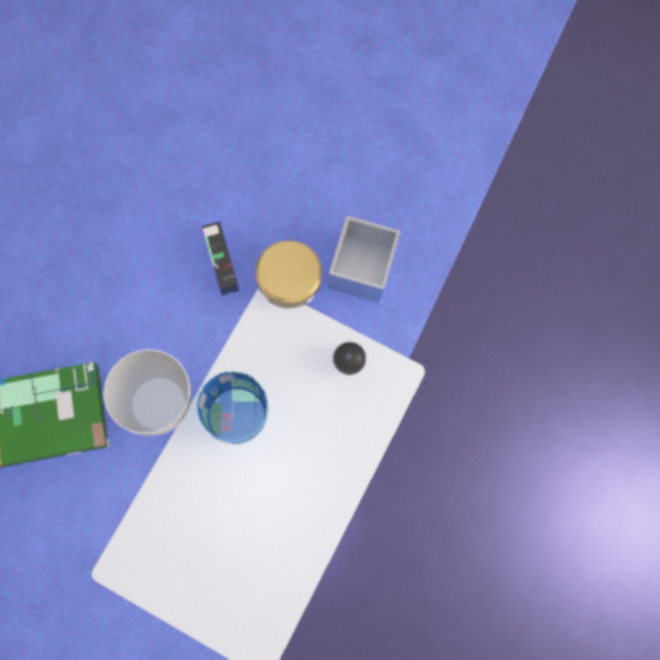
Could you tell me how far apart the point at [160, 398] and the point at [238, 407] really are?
10.0 centimetres
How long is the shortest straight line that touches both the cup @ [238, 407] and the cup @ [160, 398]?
1.0 centimetres
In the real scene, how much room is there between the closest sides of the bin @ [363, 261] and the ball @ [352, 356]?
6.7 centimetres
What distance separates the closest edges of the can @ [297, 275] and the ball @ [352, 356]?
7.2 centimetres
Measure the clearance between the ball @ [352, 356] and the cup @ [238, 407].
9.8 centimetres
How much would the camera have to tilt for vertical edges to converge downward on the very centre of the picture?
16°
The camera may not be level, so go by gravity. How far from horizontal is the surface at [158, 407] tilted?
0°
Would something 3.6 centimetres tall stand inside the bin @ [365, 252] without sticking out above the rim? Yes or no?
yes
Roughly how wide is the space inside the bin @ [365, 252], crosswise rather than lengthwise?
6.2 centimetres
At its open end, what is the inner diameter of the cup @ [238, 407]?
8.0 centimetres
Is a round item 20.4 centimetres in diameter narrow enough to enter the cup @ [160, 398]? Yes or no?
no
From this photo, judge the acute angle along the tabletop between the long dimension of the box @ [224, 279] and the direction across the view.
73°
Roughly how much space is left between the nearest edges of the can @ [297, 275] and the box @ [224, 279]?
2.5 centimetres
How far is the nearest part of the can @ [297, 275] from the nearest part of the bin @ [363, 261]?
0.9 centimetres
